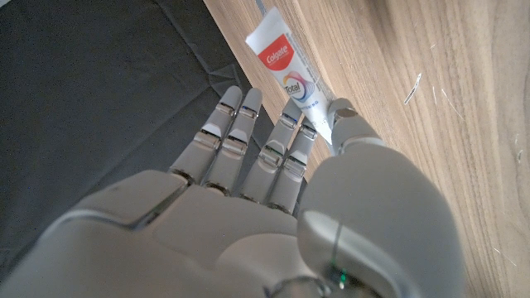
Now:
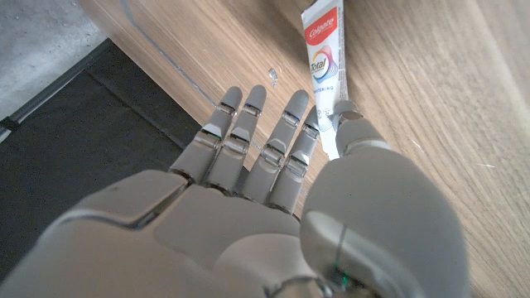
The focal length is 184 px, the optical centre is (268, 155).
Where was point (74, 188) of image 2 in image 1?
[88, 81]
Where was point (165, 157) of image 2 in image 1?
[188, 77]
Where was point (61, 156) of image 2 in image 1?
[76, 40]
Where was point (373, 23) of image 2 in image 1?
out of view
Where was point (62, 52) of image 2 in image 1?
out of view
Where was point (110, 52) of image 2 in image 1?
out of view
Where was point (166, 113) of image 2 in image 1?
[198, 27]
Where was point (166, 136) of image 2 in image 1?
[193, 53]
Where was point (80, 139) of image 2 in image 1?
[99, 26]
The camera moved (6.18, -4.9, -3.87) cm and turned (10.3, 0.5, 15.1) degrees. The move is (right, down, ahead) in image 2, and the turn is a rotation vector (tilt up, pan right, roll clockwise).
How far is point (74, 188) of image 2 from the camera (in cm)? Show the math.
Match in image 1: (88, 81)
Lens distortion: small, but non-square pixels can throw off triangulation
Depth by eye ≈ 51.5 cm
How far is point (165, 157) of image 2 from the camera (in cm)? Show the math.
Match in image 1: (188, 77)
Lens distortion: small, but non-square pixels can throw off triangulation
Depth by eye ≈ 59.5 cm
